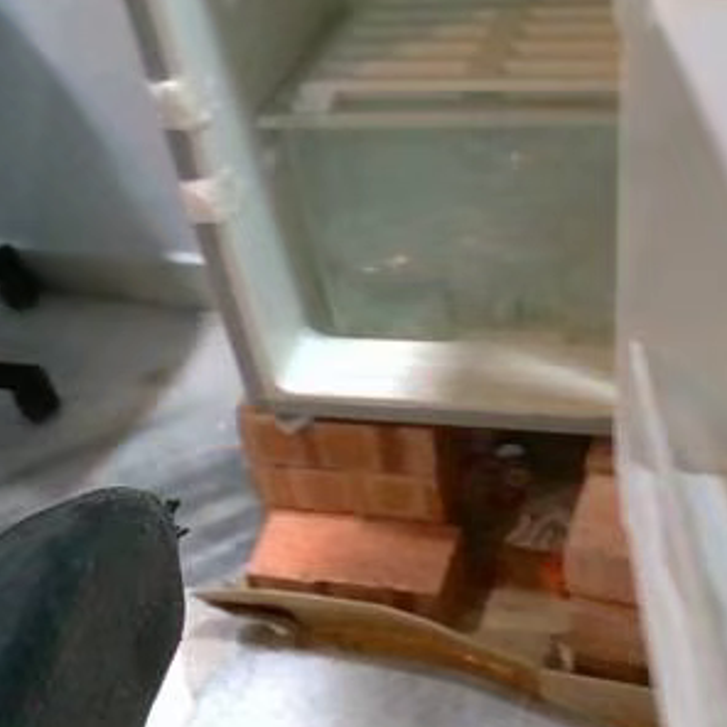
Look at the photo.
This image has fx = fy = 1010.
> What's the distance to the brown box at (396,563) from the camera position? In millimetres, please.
986 millimetres.
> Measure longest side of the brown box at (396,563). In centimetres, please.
20.9 centimetres.
